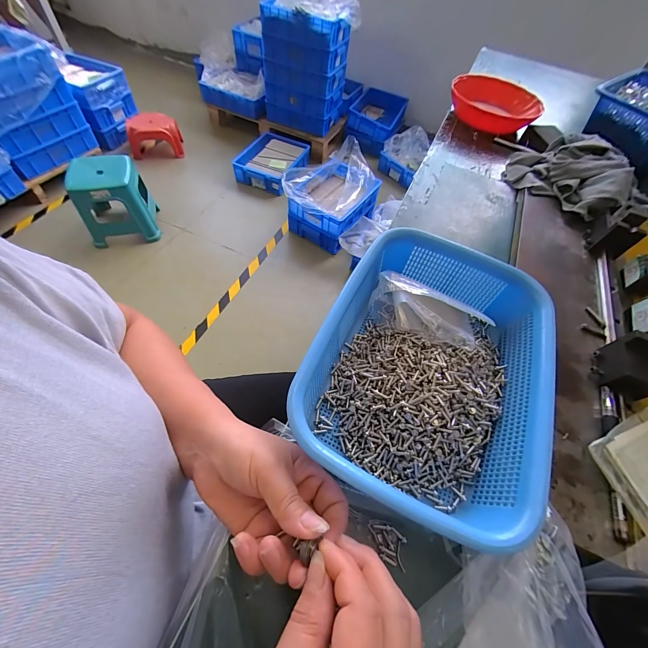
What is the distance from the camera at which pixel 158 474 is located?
0.220 metres

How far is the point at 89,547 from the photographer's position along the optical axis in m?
0.161

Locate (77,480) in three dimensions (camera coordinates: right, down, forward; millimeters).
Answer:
(-136, 86, 163)

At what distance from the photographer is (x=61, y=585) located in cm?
14.5

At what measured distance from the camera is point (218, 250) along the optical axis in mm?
1451

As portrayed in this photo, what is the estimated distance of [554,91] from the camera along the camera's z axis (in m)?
0.912

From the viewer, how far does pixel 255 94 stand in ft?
5.836

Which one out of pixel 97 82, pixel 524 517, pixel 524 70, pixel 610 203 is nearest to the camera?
pixel 524 517

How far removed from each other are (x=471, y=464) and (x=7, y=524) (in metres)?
0.321

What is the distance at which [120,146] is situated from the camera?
1.824m

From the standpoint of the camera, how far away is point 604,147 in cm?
53.3

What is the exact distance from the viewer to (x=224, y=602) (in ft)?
0.726

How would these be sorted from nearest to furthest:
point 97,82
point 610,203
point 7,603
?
1. point 7,603
2. point 610,203
3. point 97,82

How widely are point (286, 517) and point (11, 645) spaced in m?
0.129

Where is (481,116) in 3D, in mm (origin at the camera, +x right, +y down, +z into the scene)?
(350, -459, 655)

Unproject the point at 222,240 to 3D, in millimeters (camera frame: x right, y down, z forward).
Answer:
(-509, -420, 1489)

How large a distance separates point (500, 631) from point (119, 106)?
8.440 ft

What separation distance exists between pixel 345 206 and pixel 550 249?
3.209 feet

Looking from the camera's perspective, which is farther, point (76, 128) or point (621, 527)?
point (76, 128)

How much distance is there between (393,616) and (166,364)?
0.892 feet

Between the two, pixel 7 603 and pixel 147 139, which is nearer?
pixel 7 603

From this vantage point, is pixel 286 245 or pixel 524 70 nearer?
pixel 524 70

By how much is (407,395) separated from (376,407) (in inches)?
1.24
